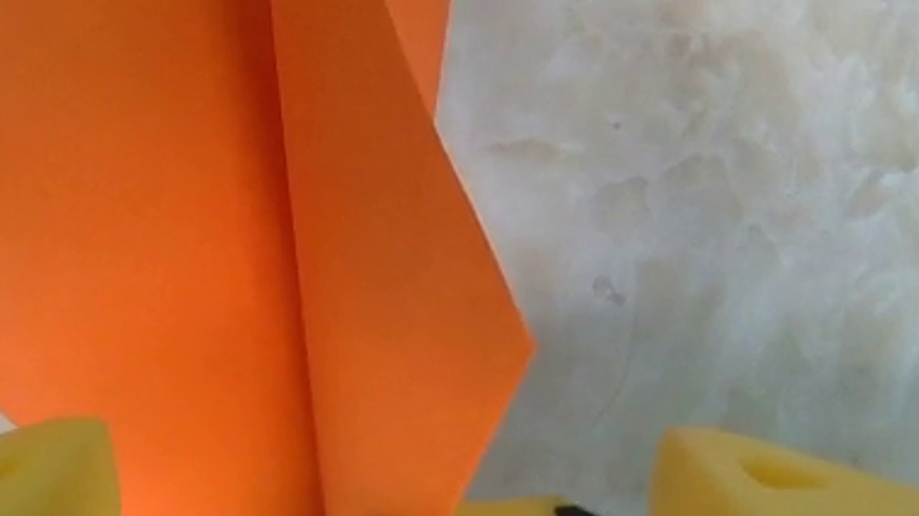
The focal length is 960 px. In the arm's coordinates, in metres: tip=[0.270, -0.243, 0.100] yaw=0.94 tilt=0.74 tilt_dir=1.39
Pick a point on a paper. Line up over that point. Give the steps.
Paper: pixel (175, 236)
Going straight down, the gripper lands at: (61, 265)
Offset right in the image ≈ 0.020 m
Offset up in the image ≈ 0.002 m
Image right, in the arm's axes = (cos(yaw), sin(yaw)) = (cos(0.94), sin(0.94)) = (0.590, 0.808)
Image up, in the arm's axes = (-sin(yaw), cos(yaw)) = (-0.808, 0.590)
Move = offset right × image right + offset up × image up = 0.020 × (0.590, 0.808) + 0.002 × (-0.808, 0.590) = (0.010, 0.017) m
Goal = tip + move = (0.270, -0.243) + (0.010, 0.017) = (0.280, -0.226) m
Distance to move = √(0.010² + 0.017²) = 0.01972 m
Lined up already (within 0.02 m)? 0.01972 < 0.02, so yes
